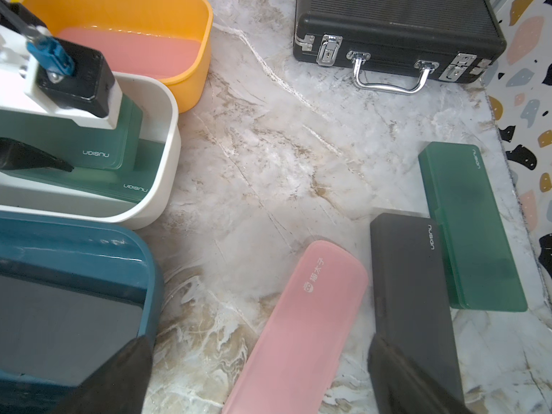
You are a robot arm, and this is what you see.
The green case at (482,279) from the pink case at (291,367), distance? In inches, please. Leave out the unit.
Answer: 9.0
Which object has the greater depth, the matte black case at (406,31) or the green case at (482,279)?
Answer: matte black case
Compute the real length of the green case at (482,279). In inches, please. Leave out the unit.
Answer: 7.6
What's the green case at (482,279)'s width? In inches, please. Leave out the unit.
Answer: 3.0
